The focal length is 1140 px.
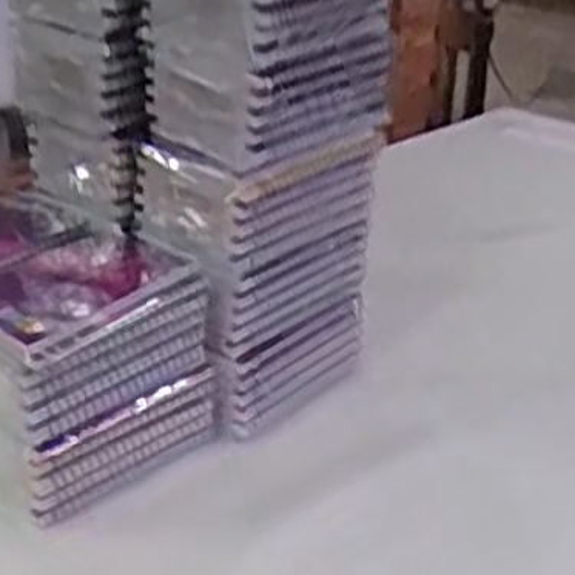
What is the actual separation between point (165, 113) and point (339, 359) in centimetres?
21.0

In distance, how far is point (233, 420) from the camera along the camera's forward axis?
717mm

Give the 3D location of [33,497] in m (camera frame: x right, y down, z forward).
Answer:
(-0.142, 0.117, 0.628)

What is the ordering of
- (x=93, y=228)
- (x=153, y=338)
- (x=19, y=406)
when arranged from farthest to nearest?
(x=93, y=228), (x=153, y=338), (x=19, y=406)

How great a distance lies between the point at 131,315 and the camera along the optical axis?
63.5 centimetres

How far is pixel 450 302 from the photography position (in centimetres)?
93.2

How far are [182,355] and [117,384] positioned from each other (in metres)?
0.05

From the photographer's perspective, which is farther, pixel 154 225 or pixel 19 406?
pixel 154 225

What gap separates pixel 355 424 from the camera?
73.3cm

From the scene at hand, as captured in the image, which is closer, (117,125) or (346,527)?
(346,527)

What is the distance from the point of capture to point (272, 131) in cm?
67.5

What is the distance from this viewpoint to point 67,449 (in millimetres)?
629

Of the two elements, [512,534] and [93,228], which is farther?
[93,228]

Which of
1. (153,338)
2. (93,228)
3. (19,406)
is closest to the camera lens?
(19,406)

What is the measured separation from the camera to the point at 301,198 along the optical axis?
70.9 cm

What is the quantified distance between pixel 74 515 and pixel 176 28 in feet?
0.95

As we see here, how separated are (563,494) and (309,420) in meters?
0.17

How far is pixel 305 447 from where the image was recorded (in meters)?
0.70

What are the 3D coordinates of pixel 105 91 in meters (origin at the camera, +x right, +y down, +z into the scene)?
(-0.110, -0.118, 0.695)

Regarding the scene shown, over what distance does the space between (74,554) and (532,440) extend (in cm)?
27.9

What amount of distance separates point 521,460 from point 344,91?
0.24 metres

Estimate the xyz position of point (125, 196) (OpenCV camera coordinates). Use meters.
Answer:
(-0.104, -0.058, 0.733)

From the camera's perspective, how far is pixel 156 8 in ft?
2.26
